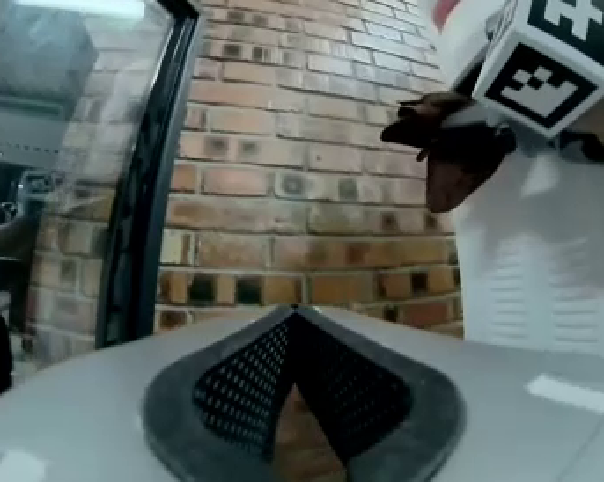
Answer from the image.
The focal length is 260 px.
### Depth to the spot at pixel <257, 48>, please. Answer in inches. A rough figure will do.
19

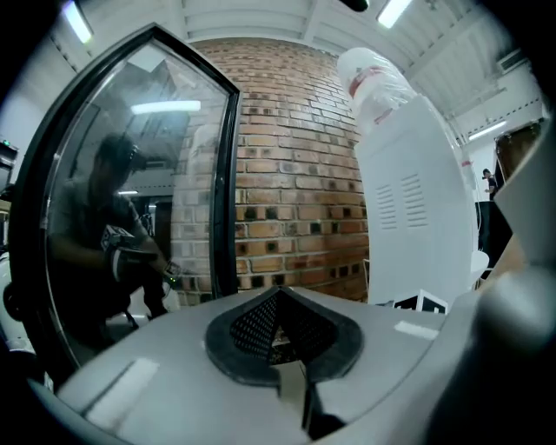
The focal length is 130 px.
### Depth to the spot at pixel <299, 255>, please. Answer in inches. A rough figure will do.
18

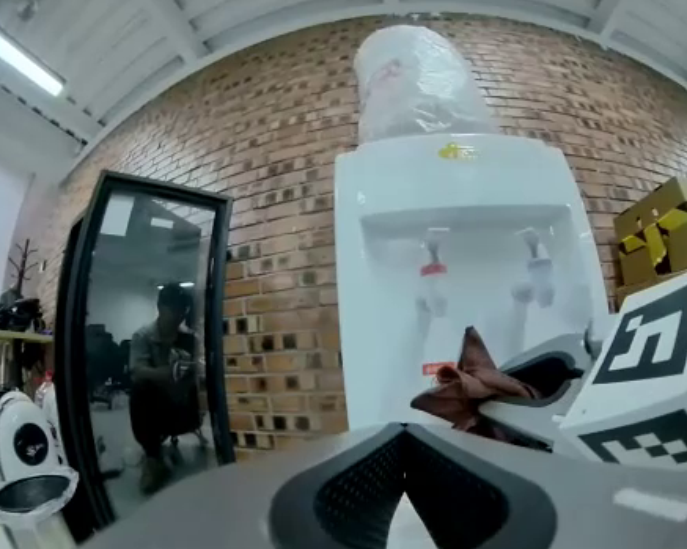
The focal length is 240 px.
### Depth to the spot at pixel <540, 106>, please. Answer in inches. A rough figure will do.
27

